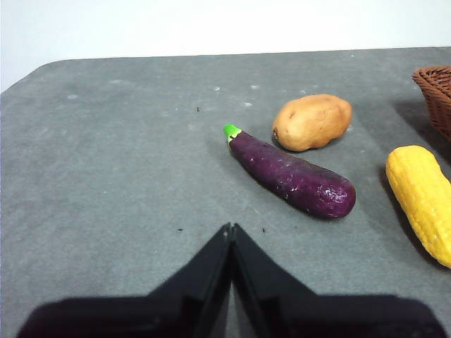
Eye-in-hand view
The arm nudges the bumpy yellow cob near 420,186 directly toward the eggplant near 309,186. In which image direction does the bumpy yellow cob near 420,186 move, left or right? -> Left.
After a quarter turn clockwise, is the potato near 309,121 below or above the bumpy yellow cob near 420,186? -> Above.
In the camera image, if the gripper moves a little to the right, is it moving away from or toward the potato near 309,121? -> Toward.
